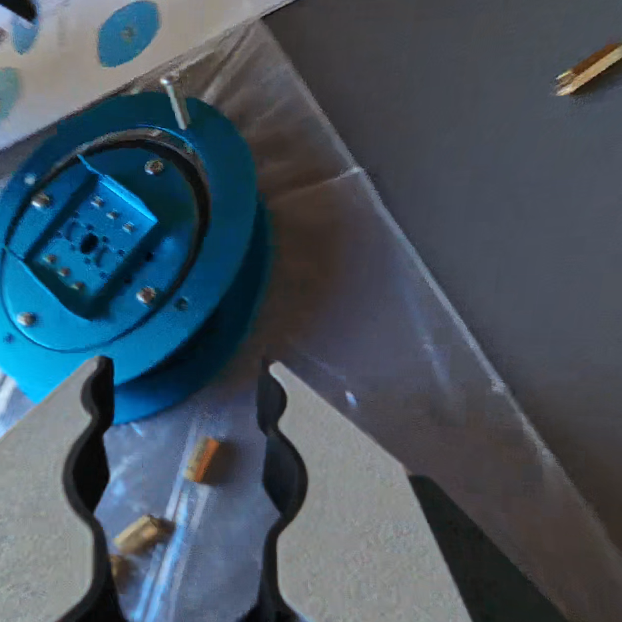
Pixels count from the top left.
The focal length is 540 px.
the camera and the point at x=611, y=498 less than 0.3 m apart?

Yes.

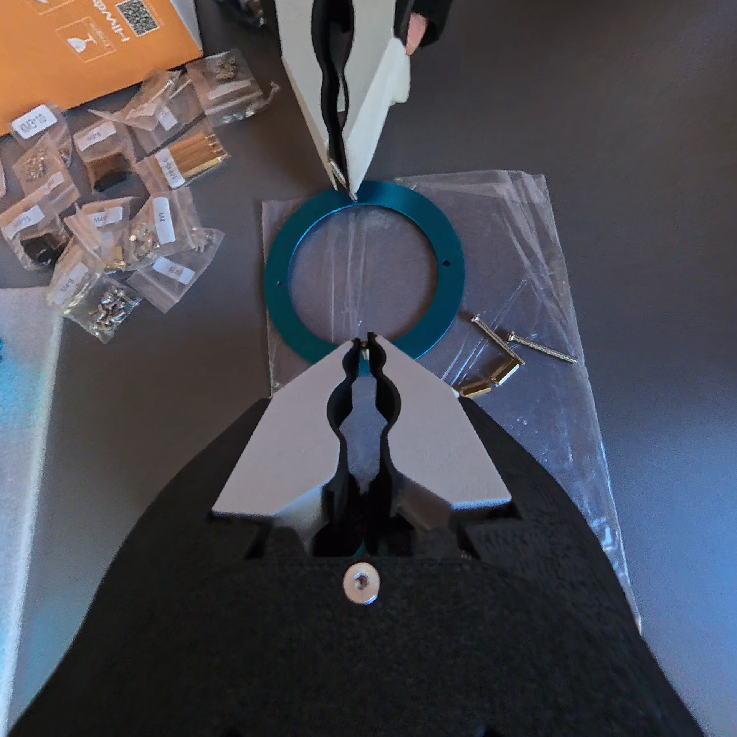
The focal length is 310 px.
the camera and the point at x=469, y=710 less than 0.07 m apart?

Yes.

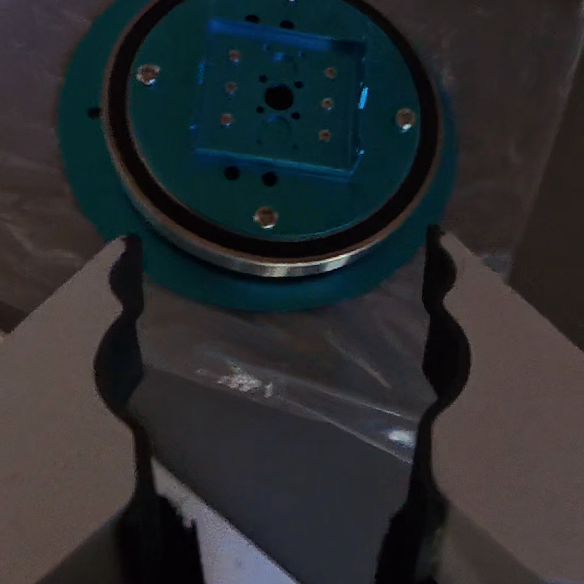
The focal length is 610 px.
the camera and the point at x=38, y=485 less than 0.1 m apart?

Yes.

